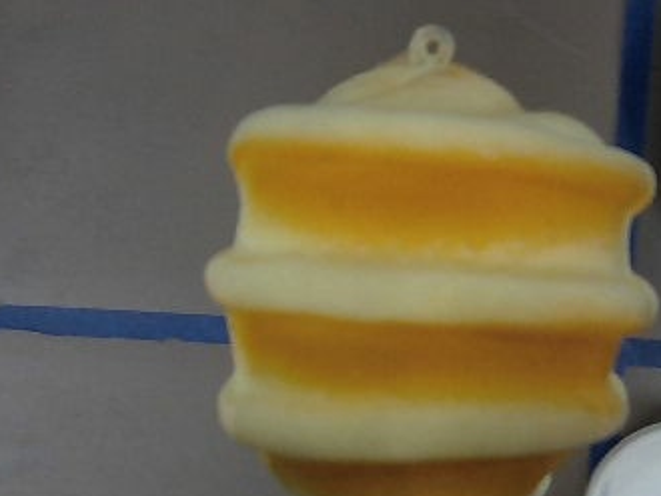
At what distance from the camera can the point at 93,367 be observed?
0.323 metres

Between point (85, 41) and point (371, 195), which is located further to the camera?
point (85, 41)

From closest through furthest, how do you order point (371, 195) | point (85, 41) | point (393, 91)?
point (371, 195)
point (393, 91)
point (85, 41)

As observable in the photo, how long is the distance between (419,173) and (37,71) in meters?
0.221

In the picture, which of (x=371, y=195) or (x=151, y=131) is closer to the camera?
(x=371, y=195)

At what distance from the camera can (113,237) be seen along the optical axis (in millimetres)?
315

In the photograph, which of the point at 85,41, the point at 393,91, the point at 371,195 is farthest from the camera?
the point at 85,41

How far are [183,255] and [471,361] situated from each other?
207mm

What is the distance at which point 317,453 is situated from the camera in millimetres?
122

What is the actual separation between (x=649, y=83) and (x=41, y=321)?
22.1cm

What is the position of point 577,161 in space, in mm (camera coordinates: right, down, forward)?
(33, -12, 123)

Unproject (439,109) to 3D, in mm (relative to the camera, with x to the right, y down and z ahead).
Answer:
(16, -20, 136)

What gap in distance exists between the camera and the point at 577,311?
124mm

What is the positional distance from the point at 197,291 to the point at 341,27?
0.101 meters

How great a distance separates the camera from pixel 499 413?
123mm

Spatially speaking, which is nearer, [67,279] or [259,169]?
[259,169]

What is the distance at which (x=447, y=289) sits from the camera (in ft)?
0.391

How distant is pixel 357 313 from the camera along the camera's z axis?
119 mm

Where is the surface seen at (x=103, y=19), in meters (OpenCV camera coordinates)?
(-0.074, -0.075, 0.303)

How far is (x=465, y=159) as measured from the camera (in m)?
0.119

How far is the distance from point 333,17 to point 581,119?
0.090 metres

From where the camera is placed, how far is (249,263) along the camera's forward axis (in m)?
0.124
